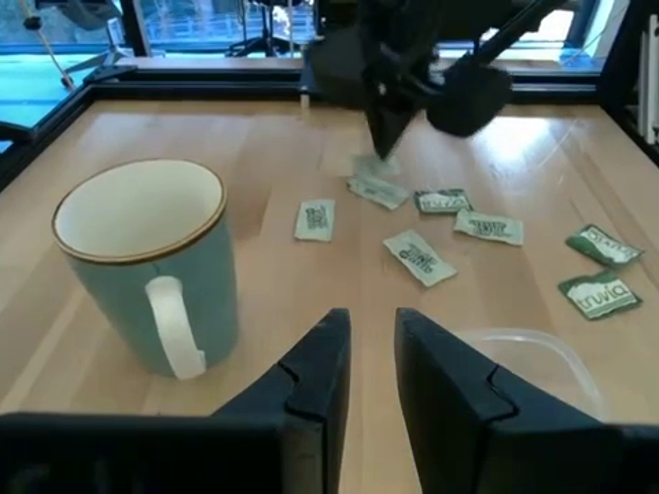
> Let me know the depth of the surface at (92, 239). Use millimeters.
approximately 226 millimeters
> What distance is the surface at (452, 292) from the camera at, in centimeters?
approximately 35.5 centimeters
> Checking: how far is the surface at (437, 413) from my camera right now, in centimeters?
approximately 7.4 centimeters
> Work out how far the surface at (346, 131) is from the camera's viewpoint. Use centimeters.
approximately 56.2 centimeters
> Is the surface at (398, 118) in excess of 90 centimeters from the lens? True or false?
false
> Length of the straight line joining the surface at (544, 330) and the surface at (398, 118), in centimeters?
approximately 21.0 centimeters
